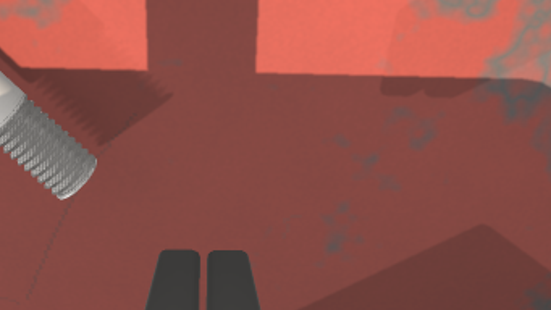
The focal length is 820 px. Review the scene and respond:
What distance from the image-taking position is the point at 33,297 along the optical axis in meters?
0.135

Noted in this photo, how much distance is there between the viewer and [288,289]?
13.6 centimetres

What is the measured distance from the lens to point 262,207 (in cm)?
12.7

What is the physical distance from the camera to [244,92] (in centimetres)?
11.6

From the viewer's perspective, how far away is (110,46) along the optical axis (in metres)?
0.111

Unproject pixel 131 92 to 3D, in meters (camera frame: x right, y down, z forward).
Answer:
(-0.020, -0.009, 0.115)

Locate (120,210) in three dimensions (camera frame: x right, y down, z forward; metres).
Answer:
(-0.024, 0.009, 0.126)

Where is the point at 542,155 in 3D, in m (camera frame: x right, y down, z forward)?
(0.039, 0.000, 0.124)

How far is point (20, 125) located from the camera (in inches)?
4.22

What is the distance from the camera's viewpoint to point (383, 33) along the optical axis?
0.369ft

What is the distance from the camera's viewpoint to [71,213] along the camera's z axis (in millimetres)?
126

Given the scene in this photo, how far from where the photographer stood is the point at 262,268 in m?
0.133
